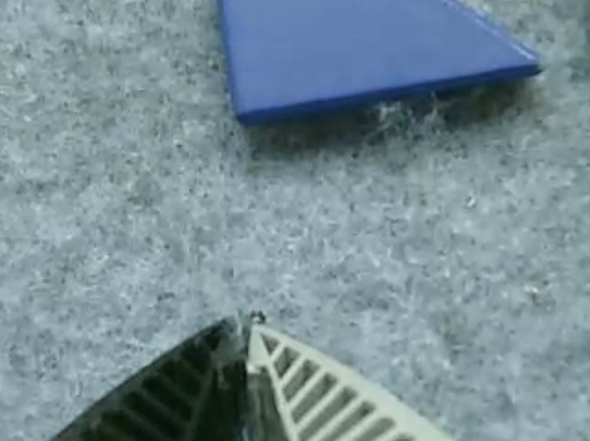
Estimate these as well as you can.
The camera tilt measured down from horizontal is 84°.
